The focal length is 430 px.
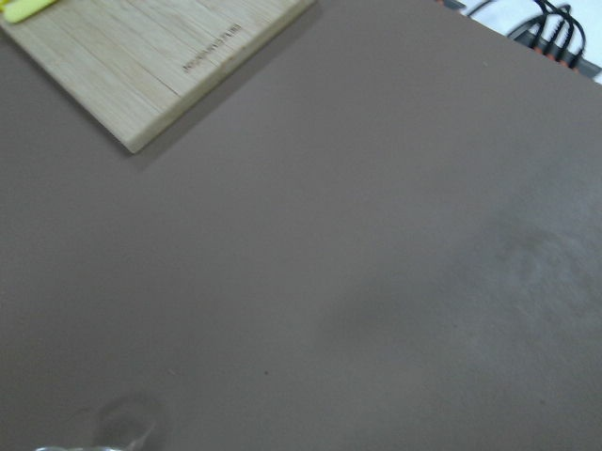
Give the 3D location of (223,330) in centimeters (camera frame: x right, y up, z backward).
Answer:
(-5.7, -7.7, -31.5)

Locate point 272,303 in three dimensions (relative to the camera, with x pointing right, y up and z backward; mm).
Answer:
(-22, -58, -318)

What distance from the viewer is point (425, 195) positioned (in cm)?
33.5

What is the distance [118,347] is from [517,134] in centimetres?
34.7

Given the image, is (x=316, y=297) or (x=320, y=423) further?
(x=316, y=297)

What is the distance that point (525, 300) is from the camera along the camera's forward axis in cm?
29.3

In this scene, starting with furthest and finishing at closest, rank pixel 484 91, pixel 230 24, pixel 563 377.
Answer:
1. pixel 230 24
2. pixel 484 91
3. pixel 563 377

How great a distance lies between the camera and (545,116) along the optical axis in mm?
348

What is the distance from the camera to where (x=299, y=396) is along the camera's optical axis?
289mm

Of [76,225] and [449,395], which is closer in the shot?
[449,395]

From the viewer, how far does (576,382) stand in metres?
0.27

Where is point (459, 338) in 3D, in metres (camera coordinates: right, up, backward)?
(0.105, -0.076, -0.289)

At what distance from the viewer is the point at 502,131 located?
348 millimetres

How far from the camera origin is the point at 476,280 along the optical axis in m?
0.30

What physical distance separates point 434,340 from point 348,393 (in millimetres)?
67

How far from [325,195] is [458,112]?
132 mm

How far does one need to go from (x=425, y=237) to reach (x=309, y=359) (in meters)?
0.12

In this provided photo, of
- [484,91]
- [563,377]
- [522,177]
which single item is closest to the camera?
[563,377]

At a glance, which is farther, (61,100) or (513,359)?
(61,100)

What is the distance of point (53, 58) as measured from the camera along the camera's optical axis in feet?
1.43

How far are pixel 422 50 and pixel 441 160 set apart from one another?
11.7 centimetres

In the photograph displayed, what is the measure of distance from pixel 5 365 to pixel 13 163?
190 millimetres

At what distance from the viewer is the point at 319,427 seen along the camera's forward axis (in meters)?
0.28
